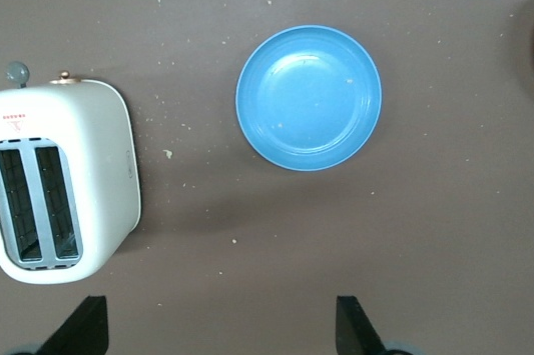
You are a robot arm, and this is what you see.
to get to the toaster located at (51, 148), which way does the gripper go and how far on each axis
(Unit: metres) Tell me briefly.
0.204 m to the left, 0.049 m up and 0.262 m forward.
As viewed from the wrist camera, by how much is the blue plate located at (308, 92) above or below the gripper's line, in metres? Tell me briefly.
I'd say 0.119 m up.
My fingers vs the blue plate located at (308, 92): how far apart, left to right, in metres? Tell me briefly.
From here, 0.094 m to the right.
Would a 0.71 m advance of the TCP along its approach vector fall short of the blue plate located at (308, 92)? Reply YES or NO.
NO
